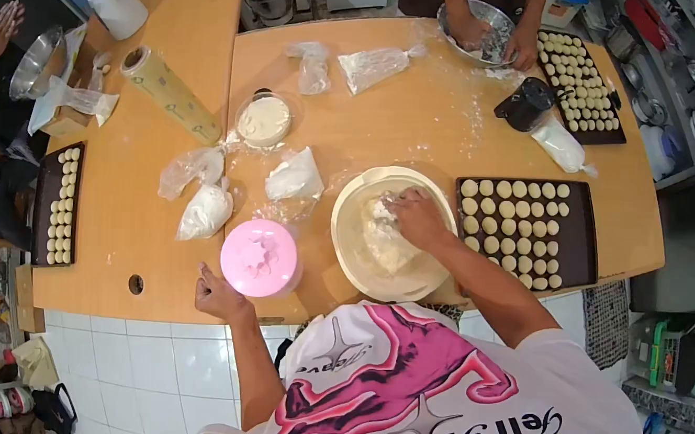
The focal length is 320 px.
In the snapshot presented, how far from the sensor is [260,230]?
0.473 meters

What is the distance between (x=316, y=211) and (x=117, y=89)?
28.85 inches

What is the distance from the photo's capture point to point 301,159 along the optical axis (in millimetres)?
593

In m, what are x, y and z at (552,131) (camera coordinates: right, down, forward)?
(0.485, -0.203, 0.625)

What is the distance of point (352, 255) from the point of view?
24.25 inches

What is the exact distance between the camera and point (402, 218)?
54.7cm

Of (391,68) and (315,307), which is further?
(391,68)

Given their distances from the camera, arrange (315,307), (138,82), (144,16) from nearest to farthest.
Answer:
(138,82) < (315,307) < (144,16)

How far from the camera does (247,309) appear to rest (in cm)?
46.4

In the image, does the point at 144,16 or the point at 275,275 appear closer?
the point at 275,275

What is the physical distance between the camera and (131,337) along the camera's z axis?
1.251 meters

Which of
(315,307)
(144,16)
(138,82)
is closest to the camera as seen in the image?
(138,82)

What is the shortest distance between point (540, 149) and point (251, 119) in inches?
25.99

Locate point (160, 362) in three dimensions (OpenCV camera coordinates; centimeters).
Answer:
(-88.9, 70.3, 124.0)

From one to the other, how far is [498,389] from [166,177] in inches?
27.55

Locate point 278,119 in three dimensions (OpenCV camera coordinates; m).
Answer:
(-0.142, -0.206, 0.643)

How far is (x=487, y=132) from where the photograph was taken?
66.1 centimetres

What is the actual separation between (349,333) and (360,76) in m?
0.546

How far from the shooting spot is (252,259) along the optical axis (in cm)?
45.0

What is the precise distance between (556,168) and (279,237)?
628 millimetres

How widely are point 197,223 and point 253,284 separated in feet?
0.718

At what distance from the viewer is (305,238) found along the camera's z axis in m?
0.626
